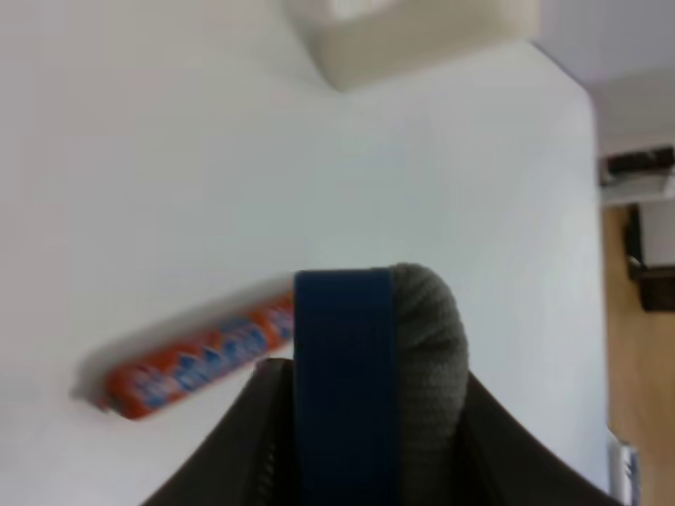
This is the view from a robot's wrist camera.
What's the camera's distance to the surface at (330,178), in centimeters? Roughly 46.2 centimeters.
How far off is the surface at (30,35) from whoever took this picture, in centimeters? Roughly 30.4 centimeters.
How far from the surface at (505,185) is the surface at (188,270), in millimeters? Roughly 421 millimeters.
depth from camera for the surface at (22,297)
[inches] Roughly 11.4 inches.
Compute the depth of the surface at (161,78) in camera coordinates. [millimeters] Roughly 359 millimeters.
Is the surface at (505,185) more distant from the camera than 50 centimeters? Yes.
